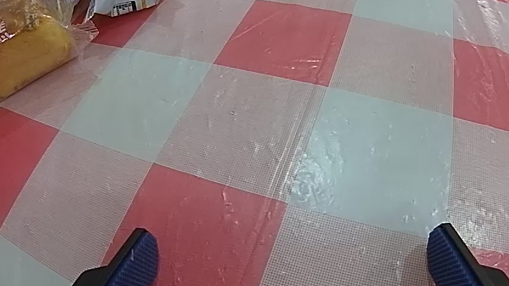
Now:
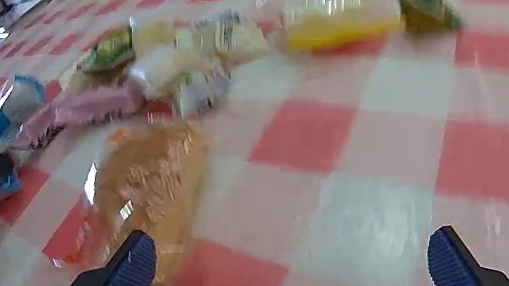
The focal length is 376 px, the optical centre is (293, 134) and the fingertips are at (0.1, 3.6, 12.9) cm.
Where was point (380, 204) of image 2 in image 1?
[385, 124]
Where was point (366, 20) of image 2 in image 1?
out of view
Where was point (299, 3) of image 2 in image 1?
out of view
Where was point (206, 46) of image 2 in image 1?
out of view
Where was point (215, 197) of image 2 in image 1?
[175, 108]
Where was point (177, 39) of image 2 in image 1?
out of view
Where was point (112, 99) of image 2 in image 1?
out of view
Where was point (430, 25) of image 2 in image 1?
out of view
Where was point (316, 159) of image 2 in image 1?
[304, 67]
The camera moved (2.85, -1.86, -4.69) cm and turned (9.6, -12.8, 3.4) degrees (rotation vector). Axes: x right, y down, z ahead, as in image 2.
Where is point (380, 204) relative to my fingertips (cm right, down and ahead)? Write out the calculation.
Same point in image 1: (385, 124)
Lens distortion: small
Corrected for the turn = (385, 124) rotated by (-9.6, 12.8, -3.4) degrees = (483, 181)
Parallax in x = 483 − 380 = 103 px
Pixels from centre = 483 − 293 = 190 px
Depth = (focal length × move right − pixels from centre × move ahead) / parallax = (376 × 2.85 − 190 × (-4.69)) / 103 = (1071.6 − (-891.1)) / 103 = 1962.7 / 103 = 19.1 cm
Right of the camera ≈ 4.5 cm
Down from the camera ≈ 3.7 cm
From the fingertips = (right, down, depth) − fingertips = (4.5, 3.7, 19.1) − (0.1, 3.6, 12.9) = (4.4, 0.1, 6.2) cm
Between the fingers? no
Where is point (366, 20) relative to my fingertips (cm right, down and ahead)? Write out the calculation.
Same point in image 1: out of view, so can't triangulate
Depth by eye ≈ 27.0 cm
Right of the camera ≈ 5.5 cm
Down from the camera ≈ -8.6 cm
From the fingertips = (right, down, depth) − fingertips = (5.5, -8.6, 27.0) − (0.1, 3.6, 12.9) = (5.4, -12.2, 14.1) cm
Between the fingers? no
